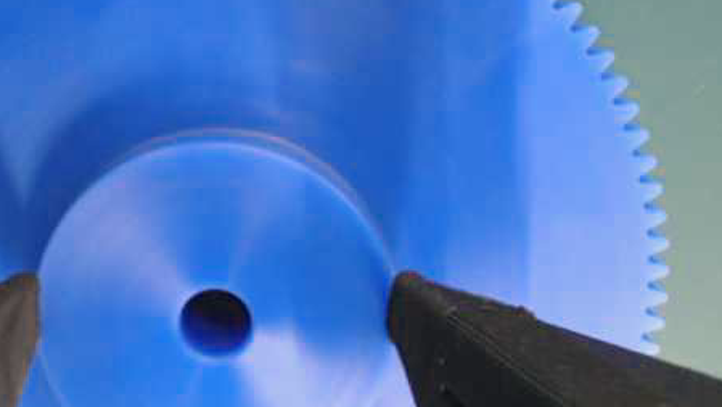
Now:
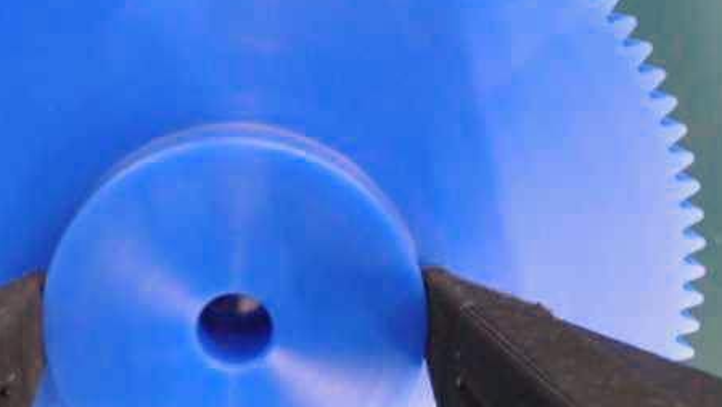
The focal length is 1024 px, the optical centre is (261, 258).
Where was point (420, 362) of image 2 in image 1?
moved
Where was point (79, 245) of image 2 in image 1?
moved
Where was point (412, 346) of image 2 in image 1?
moved
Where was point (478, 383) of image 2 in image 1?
on the gripper
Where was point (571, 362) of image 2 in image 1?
on the gripper
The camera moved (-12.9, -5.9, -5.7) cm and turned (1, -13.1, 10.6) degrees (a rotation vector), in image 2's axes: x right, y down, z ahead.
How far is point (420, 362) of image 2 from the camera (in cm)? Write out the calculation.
In image 1: it moved, so can't triangulate
Estimated depth ≈ 16.4 cm
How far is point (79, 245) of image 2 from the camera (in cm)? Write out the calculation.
In image 1: it moved, so can't triangulate
Estimated depth ≈ 16.1 cm
